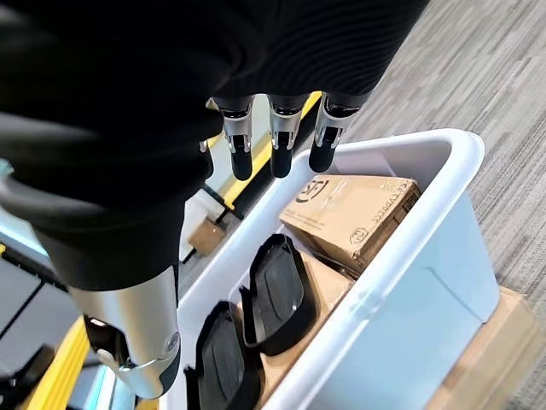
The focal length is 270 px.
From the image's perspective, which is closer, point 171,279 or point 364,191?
point 171,279

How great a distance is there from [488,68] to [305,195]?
32.32 inches

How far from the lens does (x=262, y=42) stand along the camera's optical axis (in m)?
0.061

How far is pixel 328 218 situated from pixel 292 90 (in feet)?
1.093

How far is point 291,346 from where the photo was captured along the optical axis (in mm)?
342

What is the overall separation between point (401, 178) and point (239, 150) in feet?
0.822

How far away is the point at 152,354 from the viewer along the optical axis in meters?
0.090

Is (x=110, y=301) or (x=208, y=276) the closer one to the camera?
(x=110, y=301)

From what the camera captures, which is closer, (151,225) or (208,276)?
(151,225)

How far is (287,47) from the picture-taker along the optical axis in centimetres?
6.9

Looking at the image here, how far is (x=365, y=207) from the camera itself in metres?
0.357

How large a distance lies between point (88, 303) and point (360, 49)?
0.103m

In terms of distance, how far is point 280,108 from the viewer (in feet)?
0.461

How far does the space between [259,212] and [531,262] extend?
18.86 inches

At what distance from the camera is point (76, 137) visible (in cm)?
5.0

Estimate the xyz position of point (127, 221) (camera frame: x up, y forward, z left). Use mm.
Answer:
(-1, 61, 30)

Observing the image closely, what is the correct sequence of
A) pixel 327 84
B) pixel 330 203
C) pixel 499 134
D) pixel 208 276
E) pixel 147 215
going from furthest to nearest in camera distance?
pixel 499 134, pixel 208 276, pixel 330 203, pixel 327 84, pixel 147 215

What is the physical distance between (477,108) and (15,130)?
102.5 centimetres

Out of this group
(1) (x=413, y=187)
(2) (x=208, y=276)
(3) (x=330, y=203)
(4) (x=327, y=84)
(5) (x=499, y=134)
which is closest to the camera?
(4) (x=327, y=84)

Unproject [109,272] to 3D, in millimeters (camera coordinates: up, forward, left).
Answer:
(-14, 70, 39)

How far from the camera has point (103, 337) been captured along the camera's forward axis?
3.18 inches

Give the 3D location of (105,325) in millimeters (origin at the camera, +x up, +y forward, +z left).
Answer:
(-31, 80, 46)

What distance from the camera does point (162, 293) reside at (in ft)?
0.266
